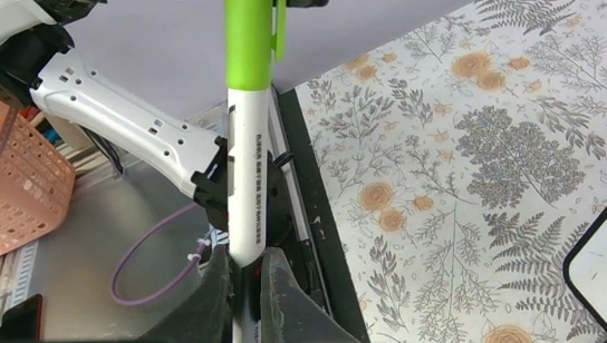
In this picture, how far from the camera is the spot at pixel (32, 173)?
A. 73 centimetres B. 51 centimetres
A
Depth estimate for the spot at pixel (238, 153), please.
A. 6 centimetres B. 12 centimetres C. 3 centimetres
B
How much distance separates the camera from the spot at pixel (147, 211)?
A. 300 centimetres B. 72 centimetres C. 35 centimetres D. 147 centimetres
B
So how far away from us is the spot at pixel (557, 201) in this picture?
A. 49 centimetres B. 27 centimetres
A
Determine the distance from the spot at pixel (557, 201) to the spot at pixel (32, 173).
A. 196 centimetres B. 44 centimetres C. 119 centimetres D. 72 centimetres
D
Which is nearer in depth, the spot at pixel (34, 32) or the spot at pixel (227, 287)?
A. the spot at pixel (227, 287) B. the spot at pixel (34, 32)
A
